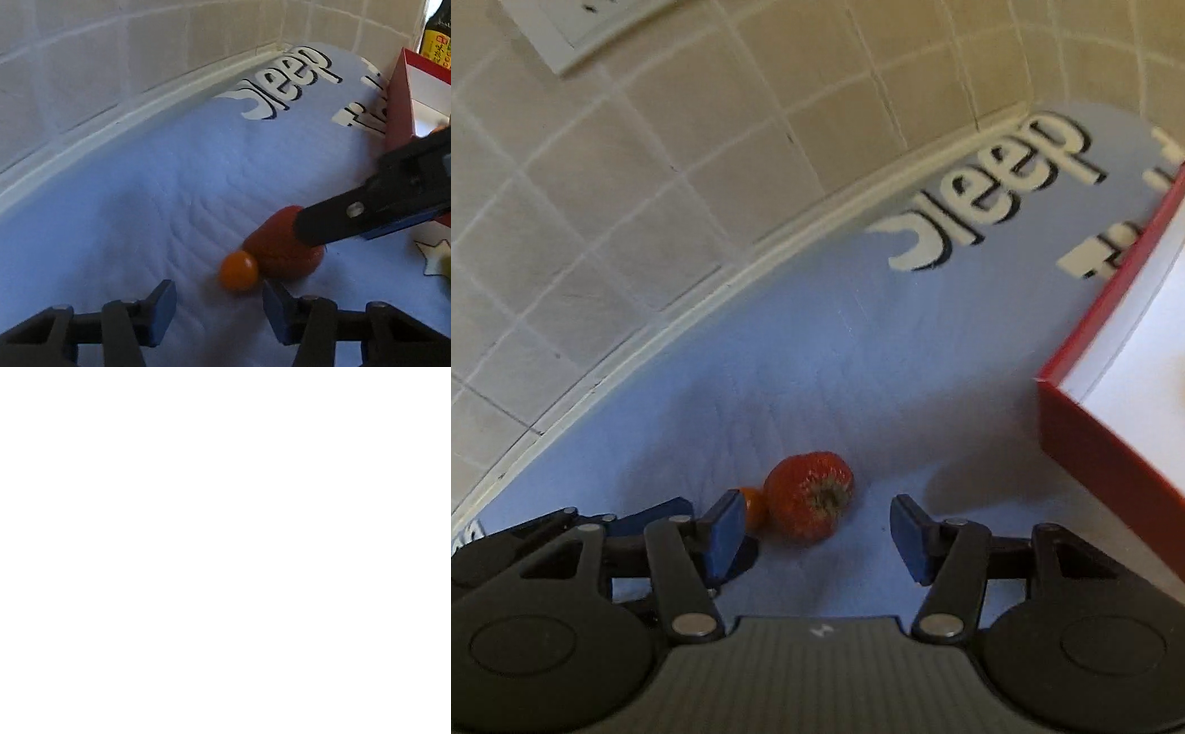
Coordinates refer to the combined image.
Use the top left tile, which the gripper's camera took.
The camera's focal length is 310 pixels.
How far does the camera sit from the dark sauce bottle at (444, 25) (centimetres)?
Somewhere near 44.2 cm.

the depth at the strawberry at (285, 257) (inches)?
About 6.1 in from the camera.

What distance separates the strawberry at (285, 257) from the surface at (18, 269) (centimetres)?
Looks like 15.6 cm.

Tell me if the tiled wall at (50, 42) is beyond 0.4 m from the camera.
No

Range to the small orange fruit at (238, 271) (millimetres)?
I'd say 155 mm.

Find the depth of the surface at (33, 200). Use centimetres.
Maybe 19.1 cm.

